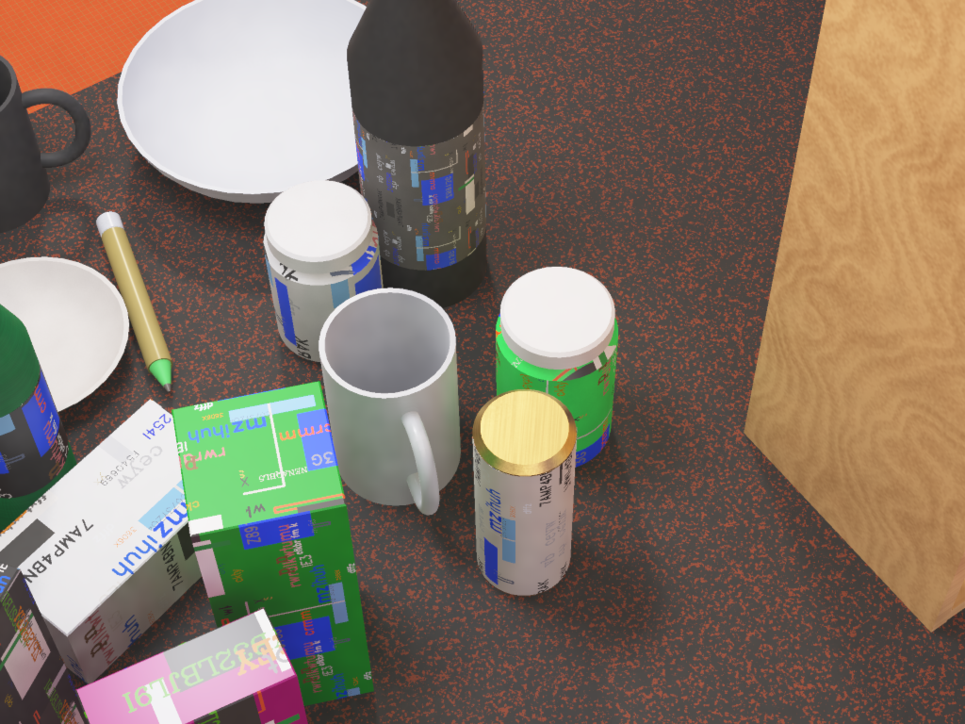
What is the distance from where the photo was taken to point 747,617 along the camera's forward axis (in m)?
0.978

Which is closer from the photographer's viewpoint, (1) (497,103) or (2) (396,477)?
(2) (396,477)

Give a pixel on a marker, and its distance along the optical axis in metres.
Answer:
(136, 298), 1.097 metres

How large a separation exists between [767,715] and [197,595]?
32.2 centimetres

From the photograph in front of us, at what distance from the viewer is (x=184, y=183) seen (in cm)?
111.5

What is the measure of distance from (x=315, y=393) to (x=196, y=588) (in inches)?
8.36

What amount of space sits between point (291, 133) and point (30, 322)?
221 millimetres

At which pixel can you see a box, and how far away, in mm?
(108, 544), 943 mm

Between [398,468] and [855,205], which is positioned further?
[398,468]

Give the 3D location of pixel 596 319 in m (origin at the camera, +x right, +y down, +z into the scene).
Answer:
(0.062, -0.023, 0.956)

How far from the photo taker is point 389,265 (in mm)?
1082

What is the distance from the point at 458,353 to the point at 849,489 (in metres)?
0.258

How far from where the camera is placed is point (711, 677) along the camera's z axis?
957 millimetres

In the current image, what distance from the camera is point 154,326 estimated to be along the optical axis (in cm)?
108.5

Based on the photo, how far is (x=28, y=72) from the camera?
215.4 cm

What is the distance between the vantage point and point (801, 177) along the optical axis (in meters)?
0.860

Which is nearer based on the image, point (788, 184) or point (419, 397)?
point (419, 397)

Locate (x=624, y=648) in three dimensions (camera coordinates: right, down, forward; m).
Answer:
(0.078, 0.157, 0.968)

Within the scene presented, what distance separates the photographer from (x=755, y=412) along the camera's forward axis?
102.4 cm
